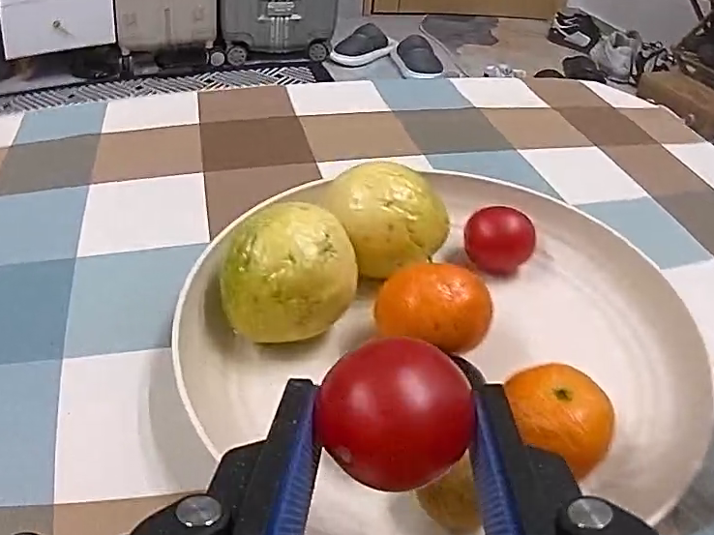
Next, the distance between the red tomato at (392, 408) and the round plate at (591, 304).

Straight line: 17.4 cm.

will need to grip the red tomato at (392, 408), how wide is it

That'd be about 2.9 cm.

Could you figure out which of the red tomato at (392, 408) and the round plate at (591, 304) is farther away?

Probably the round plate.

